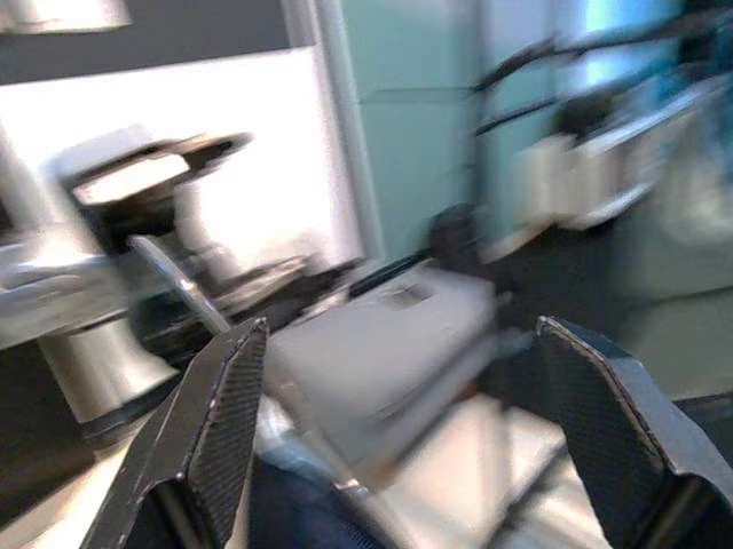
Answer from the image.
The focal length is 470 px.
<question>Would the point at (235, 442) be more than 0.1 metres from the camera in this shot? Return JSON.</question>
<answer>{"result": false}</answer>
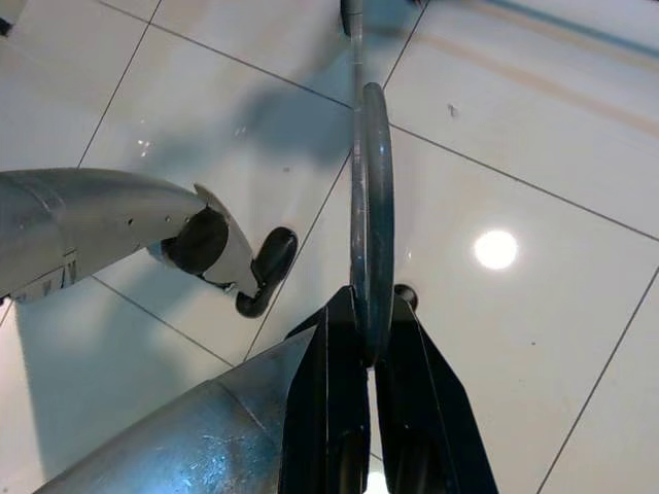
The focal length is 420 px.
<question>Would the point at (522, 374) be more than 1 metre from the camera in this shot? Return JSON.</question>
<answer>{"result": false}</answer>
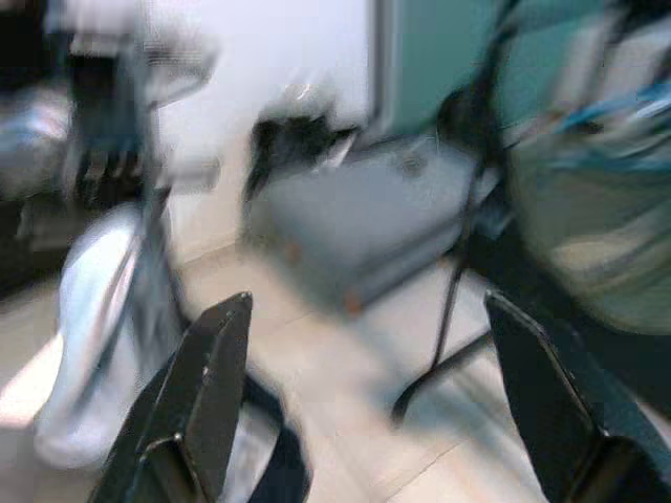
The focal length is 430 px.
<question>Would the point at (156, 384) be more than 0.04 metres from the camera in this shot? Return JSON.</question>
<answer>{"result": true}</answer>
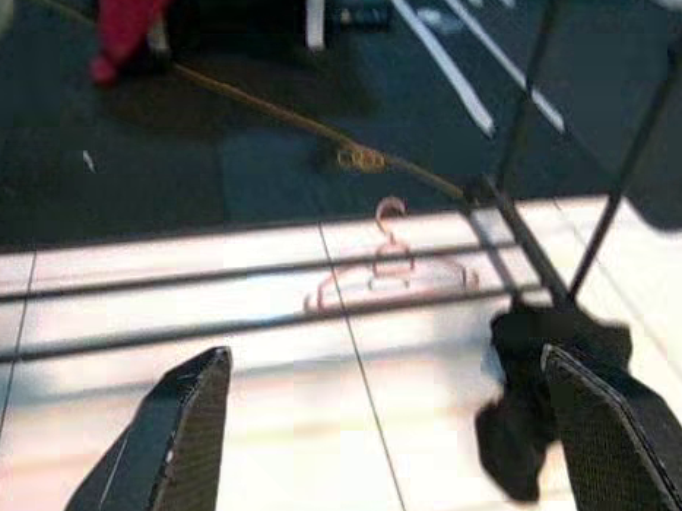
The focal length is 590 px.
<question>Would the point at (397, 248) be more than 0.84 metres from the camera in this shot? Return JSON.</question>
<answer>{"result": true}</answer>
